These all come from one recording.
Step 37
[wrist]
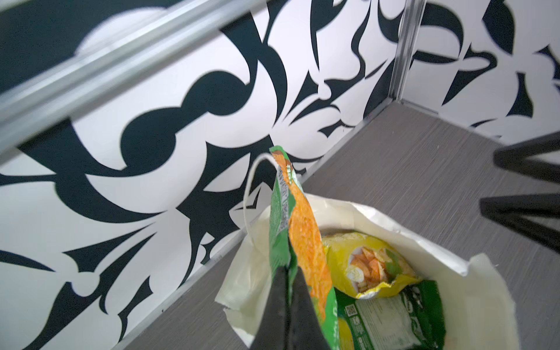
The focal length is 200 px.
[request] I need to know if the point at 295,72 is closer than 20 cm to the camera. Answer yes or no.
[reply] no
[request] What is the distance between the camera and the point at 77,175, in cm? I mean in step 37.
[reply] 25.4 cm
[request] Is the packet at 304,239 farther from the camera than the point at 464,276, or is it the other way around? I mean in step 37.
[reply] the point at 464,276
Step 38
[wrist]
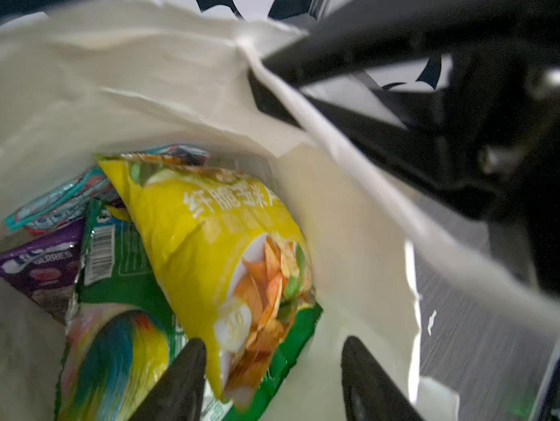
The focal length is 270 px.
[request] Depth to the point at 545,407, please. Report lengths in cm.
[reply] 37.0 cm
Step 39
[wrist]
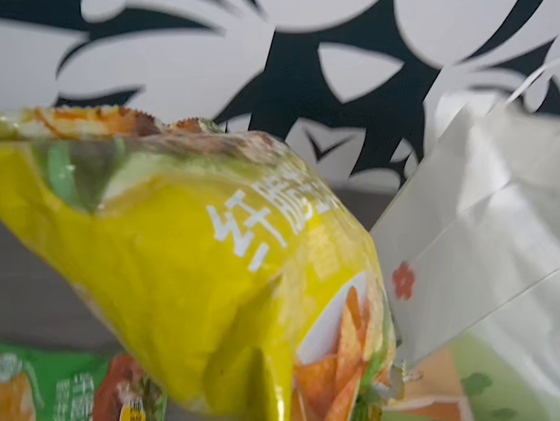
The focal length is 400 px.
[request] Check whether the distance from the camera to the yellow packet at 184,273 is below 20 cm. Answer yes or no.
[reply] yes
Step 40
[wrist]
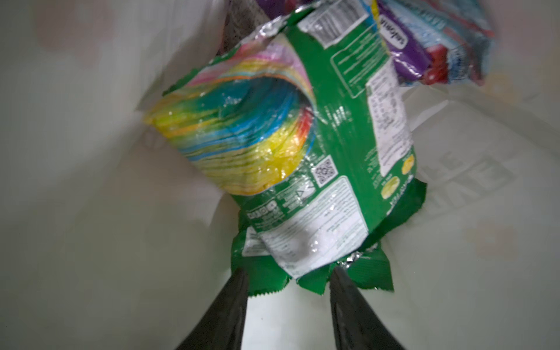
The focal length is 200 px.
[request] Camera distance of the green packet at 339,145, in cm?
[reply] 10.0 cm
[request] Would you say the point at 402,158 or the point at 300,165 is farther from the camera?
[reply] the point at 402,158
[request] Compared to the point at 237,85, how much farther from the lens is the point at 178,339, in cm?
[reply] 8.6 cm
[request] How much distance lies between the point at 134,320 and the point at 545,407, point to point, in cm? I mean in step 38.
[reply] 51.5 cm
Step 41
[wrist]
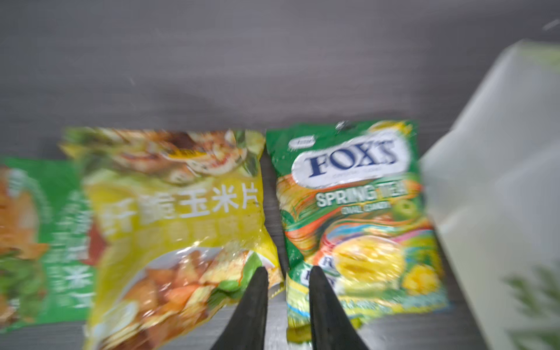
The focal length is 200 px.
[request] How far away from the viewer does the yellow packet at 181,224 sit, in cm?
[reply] 11.5 cm
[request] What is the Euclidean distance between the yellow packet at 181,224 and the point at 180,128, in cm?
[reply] 10.8 cm
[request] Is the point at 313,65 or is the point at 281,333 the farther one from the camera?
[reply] the point at 313,65
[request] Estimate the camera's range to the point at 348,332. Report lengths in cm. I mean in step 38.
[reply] 19.6 cm
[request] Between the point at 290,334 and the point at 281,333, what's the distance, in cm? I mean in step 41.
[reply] 2.8 cm
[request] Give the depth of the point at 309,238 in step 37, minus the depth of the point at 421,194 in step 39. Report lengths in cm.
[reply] -19.0 cm
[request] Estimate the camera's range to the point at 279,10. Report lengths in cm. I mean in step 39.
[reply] 44.7 cm
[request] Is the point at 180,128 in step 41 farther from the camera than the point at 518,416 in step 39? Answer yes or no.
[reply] no
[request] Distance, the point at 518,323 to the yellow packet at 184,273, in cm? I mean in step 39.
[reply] 22.3 cm
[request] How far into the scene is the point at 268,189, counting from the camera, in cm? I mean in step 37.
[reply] 51.8 cm
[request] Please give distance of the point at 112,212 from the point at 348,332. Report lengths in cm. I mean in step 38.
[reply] 18.1 cm
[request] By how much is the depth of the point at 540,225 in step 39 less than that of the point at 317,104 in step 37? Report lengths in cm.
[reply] 26.3 cm
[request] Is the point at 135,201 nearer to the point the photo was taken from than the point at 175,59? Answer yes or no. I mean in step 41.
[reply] yes
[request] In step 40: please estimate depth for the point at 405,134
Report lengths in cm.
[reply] 12.7 cm
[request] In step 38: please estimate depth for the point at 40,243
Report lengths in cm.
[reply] 16.4 cm
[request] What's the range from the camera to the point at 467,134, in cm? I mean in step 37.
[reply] 51.9 cm
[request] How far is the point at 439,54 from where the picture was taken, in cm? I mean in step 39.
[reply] 52.3 cm
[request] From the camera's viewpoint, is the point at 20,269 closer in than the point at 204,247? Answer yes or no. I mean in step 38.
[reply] no
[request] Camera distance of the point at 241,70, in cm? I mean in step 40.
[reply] 8.3 cm
